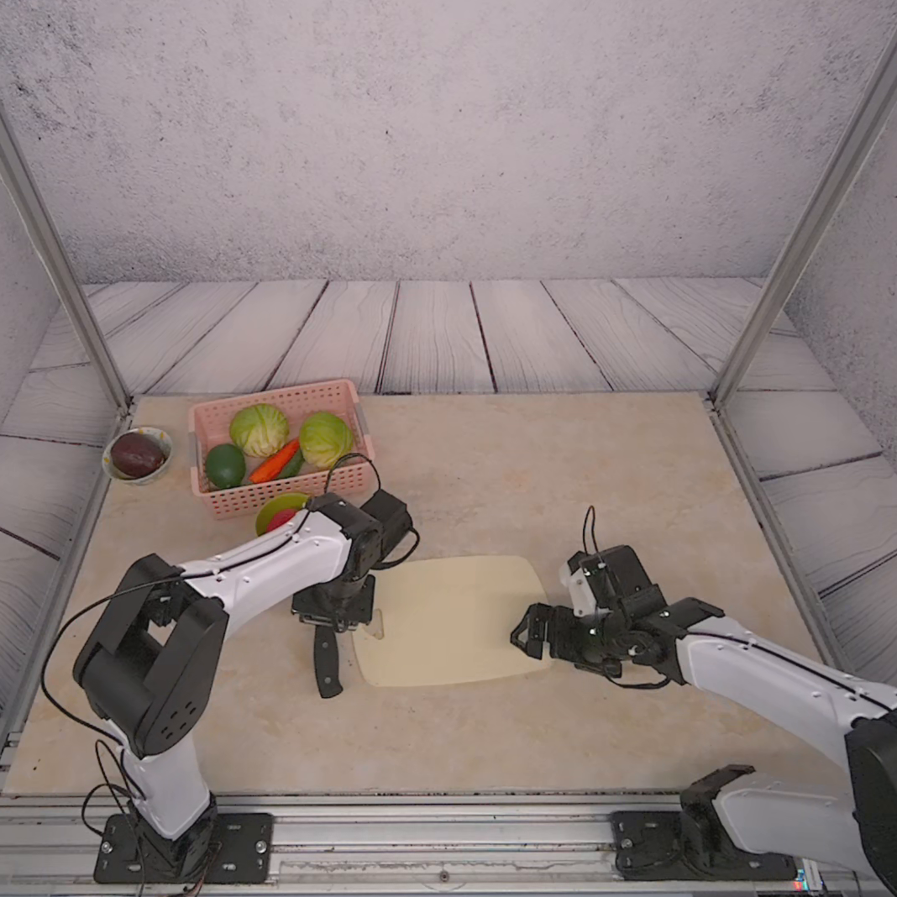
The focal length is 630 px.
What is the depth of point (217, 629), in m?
0.468
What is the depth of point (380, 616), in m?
0.939
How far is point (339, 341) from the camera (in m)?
1.170
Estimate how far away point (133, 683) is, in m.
0.478
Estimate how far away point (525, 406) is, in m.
1.234
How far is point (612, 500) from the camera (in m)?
1.079
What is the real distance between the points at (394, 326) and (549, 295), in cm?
27.7
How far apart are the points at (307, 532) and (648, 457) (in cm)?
76.6
